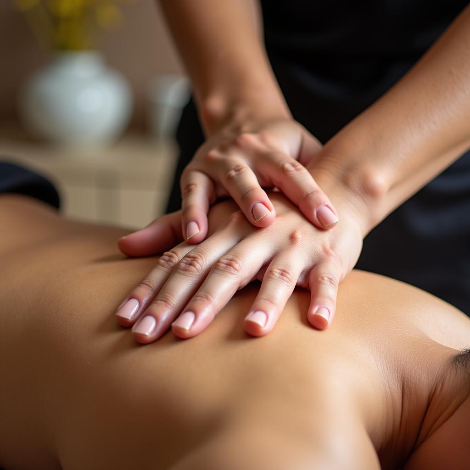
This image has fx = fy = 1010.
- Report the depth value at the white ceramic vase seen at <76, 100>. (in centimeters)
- 180.7 centimeters
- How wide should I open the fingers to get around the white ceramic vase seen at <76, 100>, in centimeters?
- 20.0 centimeters
